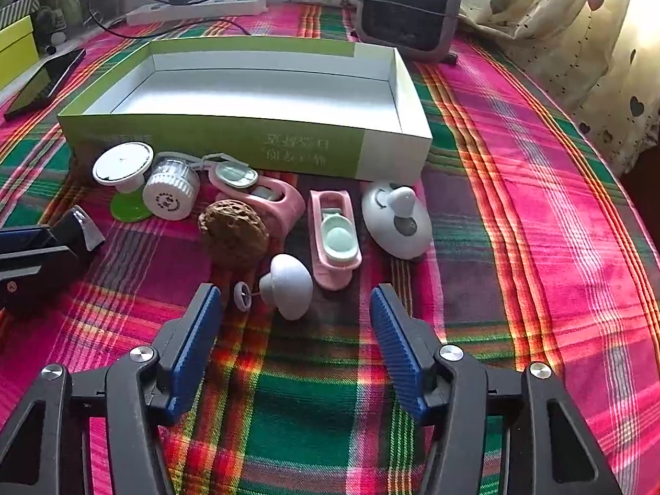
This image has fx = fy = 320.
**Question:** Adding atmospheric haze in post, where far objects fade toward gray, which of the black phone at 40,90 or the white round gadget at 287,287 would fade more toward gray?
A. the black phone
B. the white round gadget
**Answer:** A. the black phone

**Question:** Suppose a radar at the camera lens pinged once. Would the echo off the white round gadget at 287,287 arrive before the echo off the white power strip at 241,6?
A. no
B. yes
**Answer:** B. yes

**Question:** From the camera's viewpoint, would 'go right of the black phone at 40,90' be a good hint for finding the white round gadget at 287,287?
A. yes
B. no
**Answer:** A. yes

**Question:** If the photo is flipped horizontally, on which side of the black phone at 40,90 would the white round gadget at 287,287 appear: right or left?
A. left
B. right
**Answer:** A. left

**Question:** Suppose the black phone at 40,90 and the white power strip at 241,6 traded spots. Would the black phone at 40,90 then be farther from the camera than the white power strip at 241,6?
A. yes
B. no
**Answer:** A. yes

